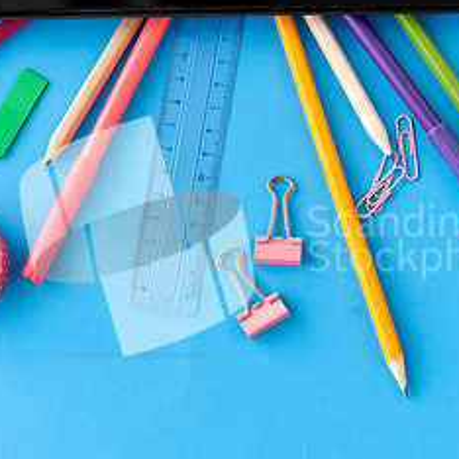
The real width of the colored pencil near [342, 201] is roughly 0.6 cm.
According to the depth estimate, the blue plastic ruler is 26.7 cm from the camera.
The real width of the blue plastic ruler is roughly 2.5 cm.
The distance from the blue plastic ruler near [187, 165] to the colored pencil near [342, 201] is 6.1 cm.
